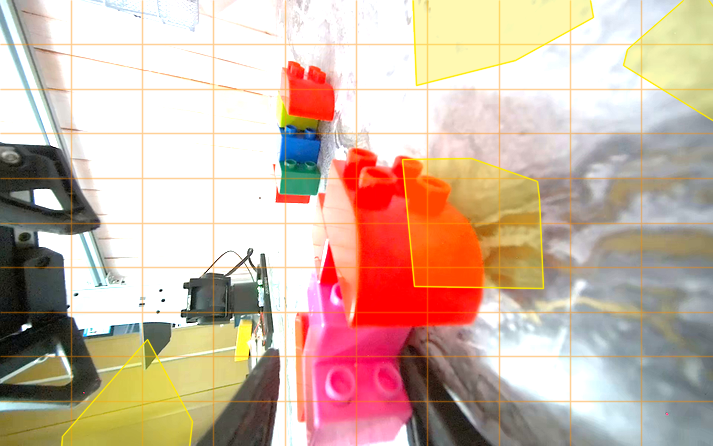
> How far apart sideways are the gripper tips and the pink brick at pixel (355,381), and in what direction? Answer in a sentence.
The lateral offset of the pink brick at pixel (355,381) from the gripper fingertips is 3 mm to the right.
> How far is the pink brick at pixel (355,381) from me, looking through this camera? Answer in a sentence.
The camera depth at the pink brick at pixel (355,381) is 74 mm.
